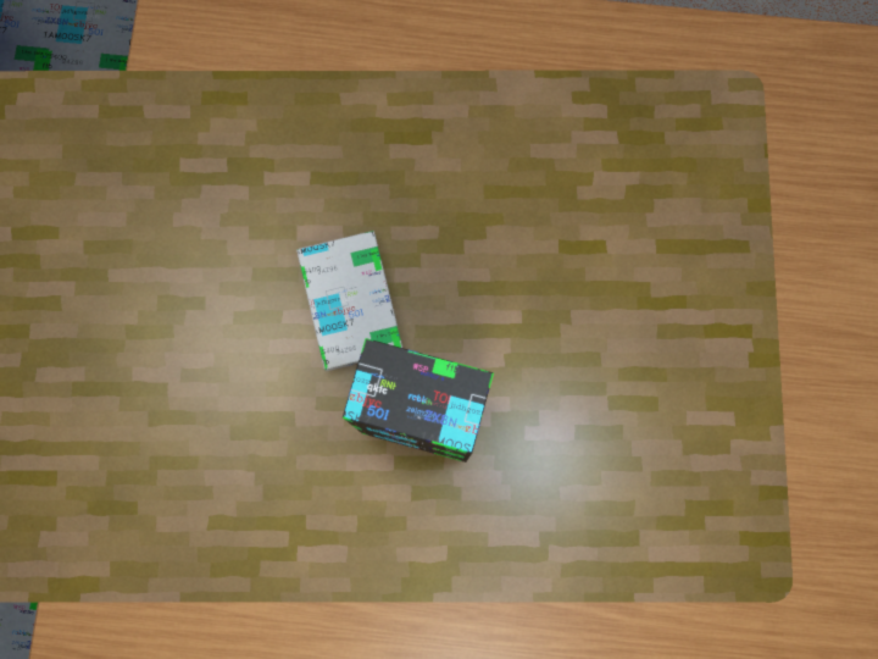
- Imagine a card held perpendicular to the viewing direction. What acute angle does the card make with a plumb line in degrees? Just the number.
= 80
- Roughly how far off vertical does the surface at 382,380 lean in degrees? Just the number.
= 90
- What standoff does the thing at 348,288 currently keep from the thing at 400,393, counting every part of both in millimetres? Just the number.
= 9
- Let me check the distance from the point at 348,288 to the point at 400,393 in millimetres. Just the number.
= 177
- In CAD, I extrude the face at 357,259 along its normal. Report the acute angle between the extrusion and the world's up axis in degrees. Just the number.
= 0
